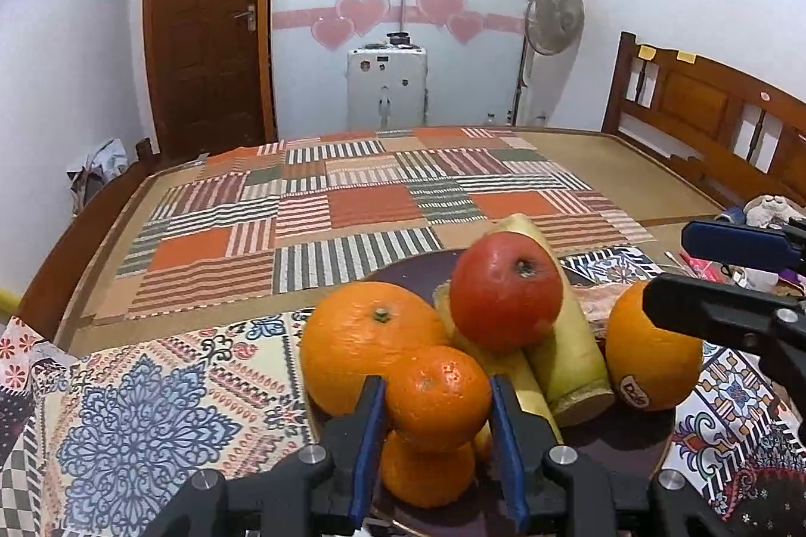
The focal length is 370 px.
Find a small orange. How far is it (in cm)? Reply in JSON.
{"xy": [437, 391], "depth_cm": 10.2}
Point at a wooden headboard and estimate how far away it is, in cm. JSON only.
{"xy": [706, 84], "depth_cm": 90.9}
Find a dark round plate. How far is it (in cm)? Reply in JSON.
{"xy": [626, 439], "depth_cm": 15.3}
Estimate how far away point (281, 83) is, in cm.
155.9
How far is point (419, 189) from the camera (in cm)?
80.5
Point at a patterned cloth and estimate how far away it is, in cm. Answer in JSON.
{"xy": [298, 213], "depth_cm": 69.6}
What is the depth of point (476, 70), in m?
1.835
